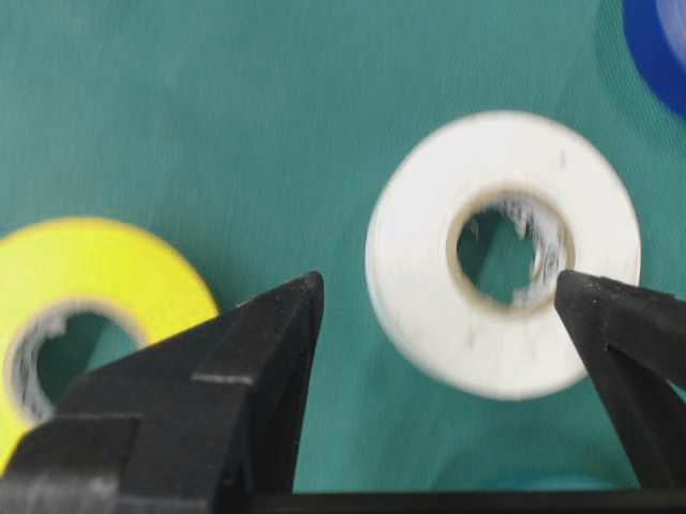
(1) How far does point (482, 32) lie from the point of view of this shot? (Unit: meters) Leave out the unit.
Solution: 0.221
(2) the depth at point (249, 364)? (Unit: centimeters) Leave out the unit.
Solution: 9.3
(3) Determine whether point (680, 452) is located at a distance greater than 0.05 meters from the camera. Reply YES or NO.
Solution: YES
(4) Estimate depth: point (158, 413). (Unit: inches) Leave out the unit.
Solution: 3.1
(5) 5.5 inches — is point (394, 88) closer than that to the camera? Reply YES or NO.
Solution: NO
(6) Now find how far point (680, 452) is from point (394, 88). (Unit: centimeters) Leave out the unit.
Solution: 13.5
